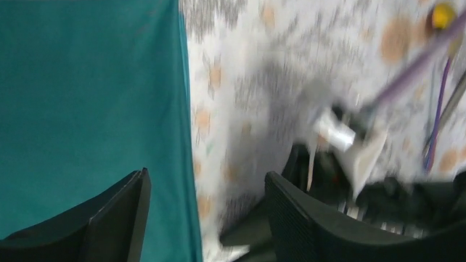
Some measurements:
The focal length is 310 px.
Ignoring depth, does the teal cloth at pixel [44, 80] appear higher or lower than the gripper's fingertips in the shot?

The teal cloth at pixel [44, 80] is higher in the shot.

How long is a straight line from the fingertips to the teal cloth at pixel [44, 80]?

The fingertips are 12.0 cm from the teal cloth at pixel [44, 80].

